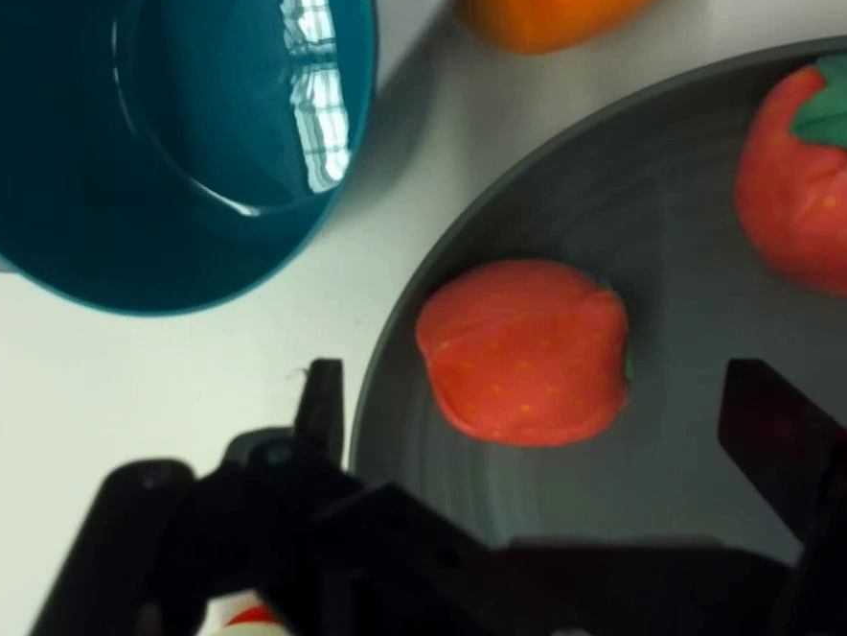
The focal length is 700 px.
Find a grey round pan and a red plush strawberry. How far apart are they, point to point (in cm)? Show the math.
Grey round pan: at (670, 453), depth: about 21.4 cm
Red plush strawberry: at (525, 353), depth: about 16.6 cm
Gap in the image plane: about 6.3 cm
Depth gap = 21.4 - 16.6 = 4.8 cm
Distance = sqrt(gap in the image plane^2 + depth gap^2) = sqrt(6.3^2 + 4.8^2) = 7.9 cm
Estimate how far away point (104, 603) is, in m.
0.08
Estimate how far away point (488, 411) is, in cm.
16.9
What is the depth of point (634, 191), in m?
0.19
